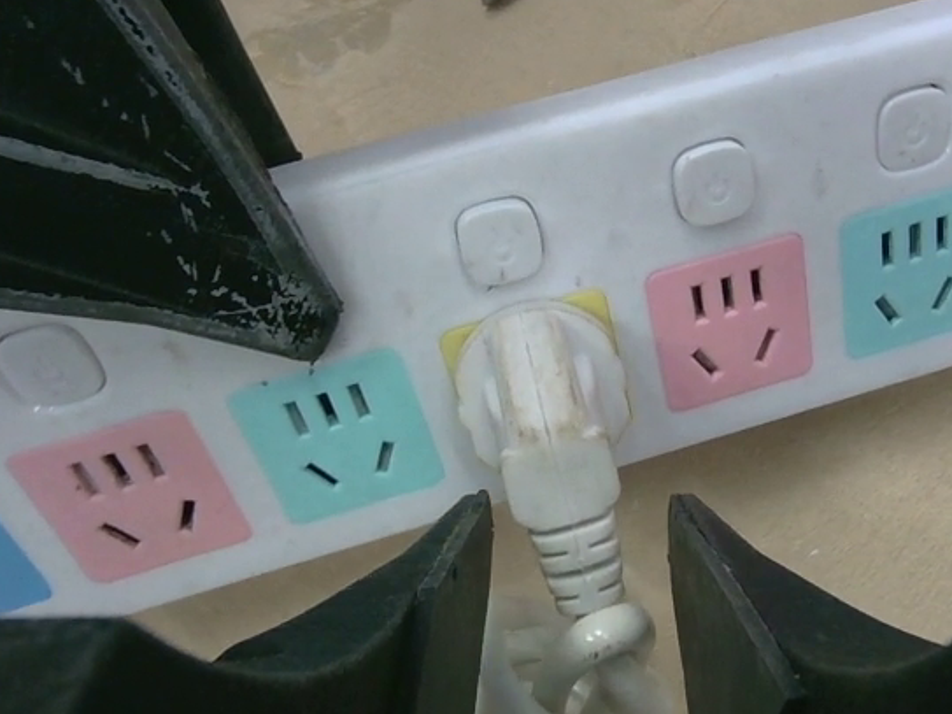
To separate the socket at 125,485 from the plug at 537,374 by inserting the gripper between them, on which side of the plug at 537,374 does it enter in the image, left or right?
left
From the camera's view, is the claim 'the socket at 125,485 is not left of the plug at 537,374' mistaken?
yes
